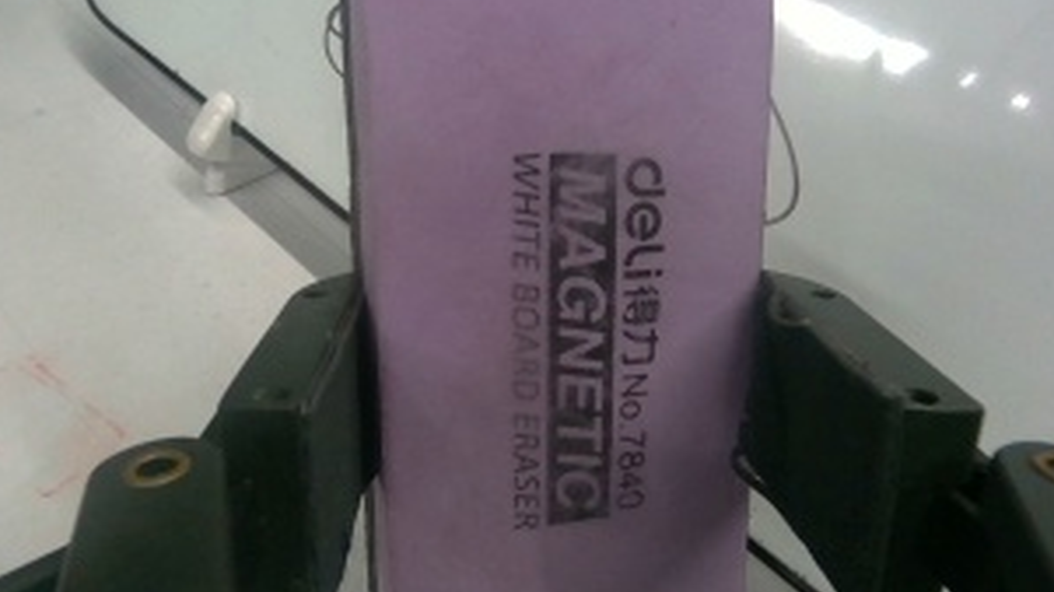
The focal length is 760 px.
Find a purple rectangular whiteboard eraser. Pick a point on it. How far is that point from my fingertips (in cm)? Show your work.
Where the fingertips would meet: at (552, 331), depth: about 11.2 cm
Purple rectangular whiteboard eraser: at (558, 1), depth: about 8.0 cm
Ahead = object depth - fingertip depth = 8.0 - 11.2 = -3.2 cm
Right of the fingertips: about -0.2 cm
Down from the fingertips: about -3.7 cm
Straight-line distance = sqrt(ahead^2 + right^2 + down^2) = sqrt((-3.2)^2 + (-0.2)^2 + (-3.7)^2) = 4.9 cm
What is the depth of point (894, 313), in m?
0.157
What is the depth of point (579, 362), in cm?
8.6
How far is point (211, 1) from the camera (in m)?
0.262
